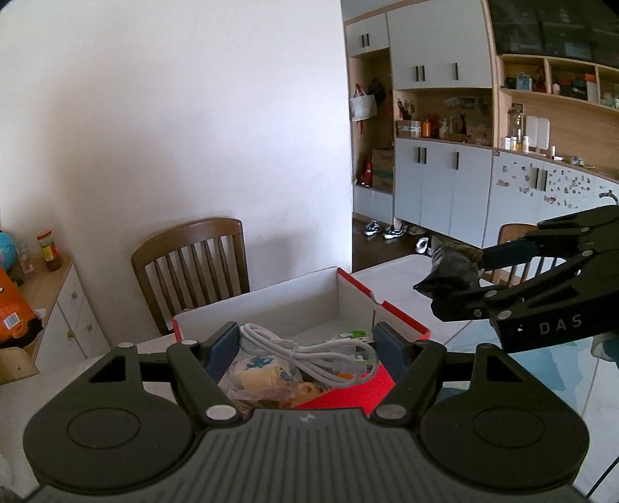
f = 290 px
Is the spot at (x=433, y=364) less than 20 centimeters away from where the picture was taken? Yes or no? Yes
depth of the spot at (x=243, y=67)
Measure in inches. 36.8 inches
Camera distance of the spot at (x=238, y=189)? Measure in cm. 112.2 centimeters
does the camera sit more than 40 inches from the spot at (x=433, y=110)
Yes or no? Yes
